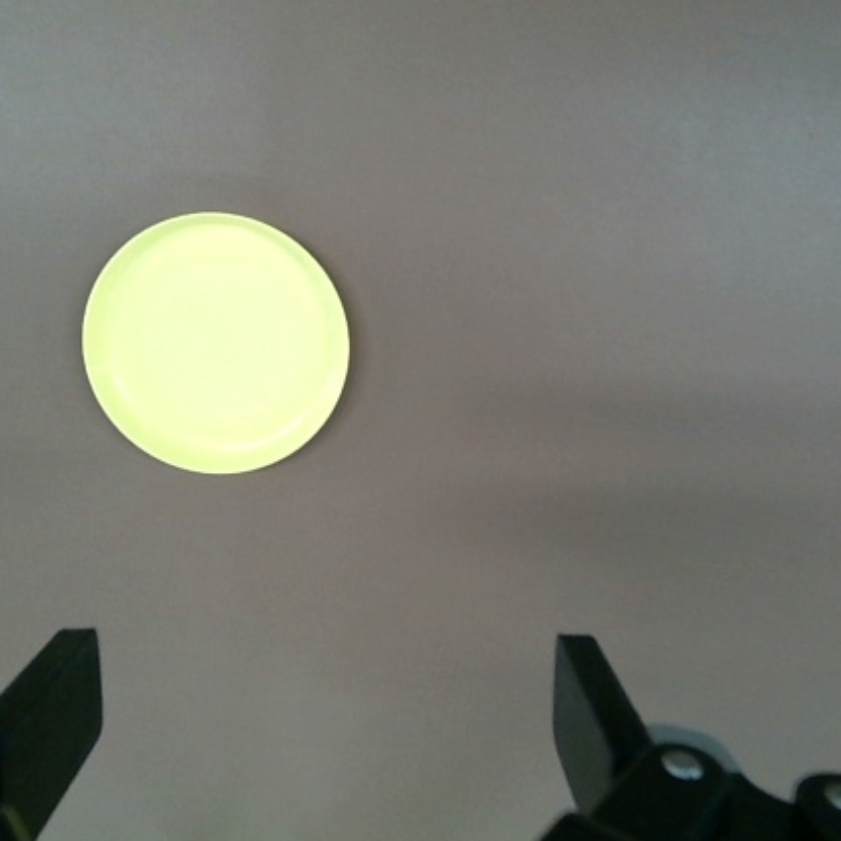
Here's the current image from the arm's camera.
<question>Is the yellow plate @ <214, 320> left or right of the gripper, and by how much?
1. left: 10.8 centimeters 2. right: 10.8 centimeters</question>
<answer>1. left: 10.8 centimeters</answer>
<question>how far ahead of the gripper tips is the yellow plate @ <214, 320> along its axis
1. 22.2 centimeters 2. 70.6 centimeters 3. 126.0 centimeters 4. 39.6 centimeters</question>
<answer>4. 39.6 centimeters</answer>
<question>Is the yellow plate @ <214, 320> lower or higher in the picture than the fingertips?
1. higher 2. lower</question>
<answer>1. higher</answer>
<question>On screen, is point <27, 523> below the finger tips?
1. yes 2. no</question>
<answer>2. no</answer>
